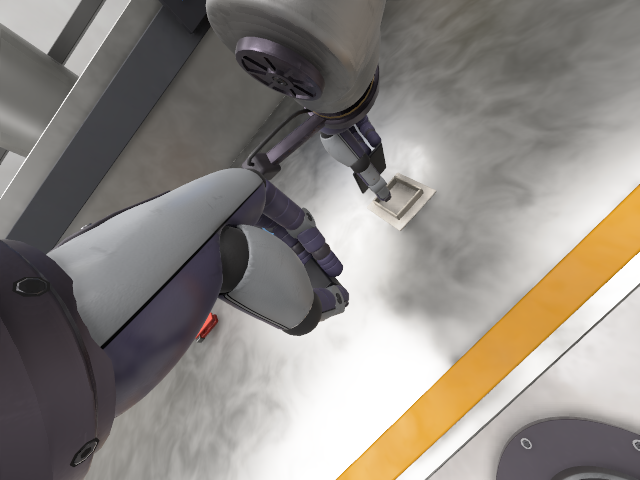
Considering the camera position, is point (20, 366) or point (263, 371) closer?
point (20, 366)

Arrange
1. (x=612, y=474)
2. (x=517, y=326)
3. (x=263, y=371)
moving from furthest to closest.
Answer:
(x=612, y=474) → (x=263, y=371) → (x=517, y=326)

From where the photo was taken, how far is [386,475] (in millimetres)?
212

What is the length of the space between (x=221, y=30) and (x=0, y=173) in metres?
3.301

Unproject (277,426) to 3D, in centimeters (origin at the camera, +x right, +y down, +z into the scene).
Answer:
(-5.7, 25.1, 31.0)

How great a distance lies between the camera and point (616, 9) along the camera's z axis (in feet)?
0.892

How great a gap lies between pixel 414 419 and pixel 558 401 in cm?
91.5

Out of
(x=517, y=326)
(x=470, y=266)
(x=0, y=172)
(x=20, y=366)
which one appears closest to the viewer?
(x=20, y=366)

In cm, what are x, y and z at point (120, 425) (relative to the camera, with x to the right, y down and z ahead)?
(-45.3, 42.1, 52.2)

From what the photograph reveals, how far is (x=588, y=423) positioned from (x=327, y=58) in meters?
1.124

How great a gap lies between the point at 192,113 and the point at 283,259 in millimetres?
708

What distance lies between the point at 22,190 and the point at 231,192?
0.789m

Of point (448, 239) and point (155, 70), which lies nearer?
point (448, 239)

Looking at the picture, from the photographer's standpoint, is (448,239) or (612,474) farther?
(612,474)

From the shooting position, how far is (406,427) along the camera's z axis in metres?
0.218

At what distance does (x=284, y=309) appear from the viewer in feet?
0.311

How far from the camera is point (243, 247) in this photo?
0.265ft

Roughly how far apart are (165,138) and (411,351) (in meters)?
0.740

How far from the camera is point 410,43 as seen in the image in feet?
1.522

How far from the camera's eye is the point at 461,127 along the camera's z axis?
327mm

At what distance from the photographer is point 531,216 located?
0.791ft

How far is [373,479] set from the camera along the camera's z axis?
0.217m

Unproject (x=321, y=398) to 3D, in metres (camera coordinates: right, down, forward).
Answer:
(0.002, 0.200, 0.291)
